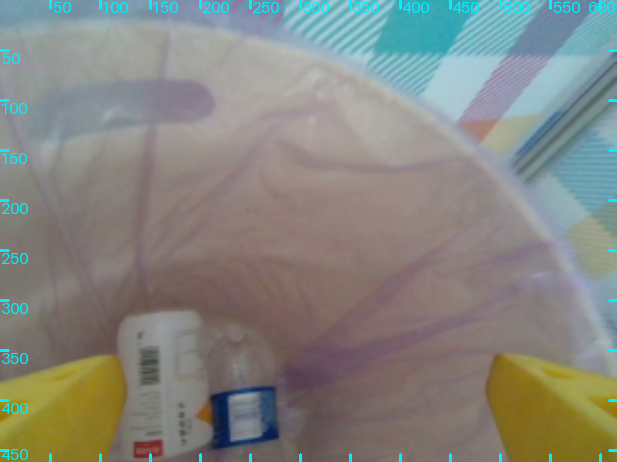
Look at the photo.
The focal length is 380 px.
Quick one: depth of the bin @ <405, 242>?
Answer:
0.203 meters
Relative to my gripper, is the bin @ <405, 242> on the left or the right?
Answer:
right
